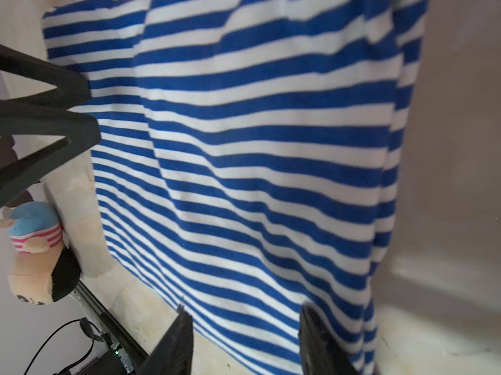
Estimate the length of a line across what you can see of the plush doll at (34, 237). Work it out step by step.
Physical size ≈ 17.2 cm
Edge pixels: (26, 202), (51, 302)
Size in the image = √((51 - 26)² + (302 - 202)²) = 103 px
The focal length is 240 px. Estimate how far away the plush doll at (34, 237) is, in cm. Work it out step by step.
Distance = focal length · physical size / size in the image = 240 · 17.2 / 103 = 40.1 cm
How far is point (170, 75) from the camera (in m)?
0.100
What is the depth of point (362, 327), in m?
0.082
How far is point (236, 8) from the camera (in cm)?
7.5
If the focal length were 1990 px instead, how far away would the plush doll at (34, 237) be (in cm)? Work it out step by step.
Distance = focal length · physical size / size in the image = 1990 · 17.2 / 103 = 332.3 cm
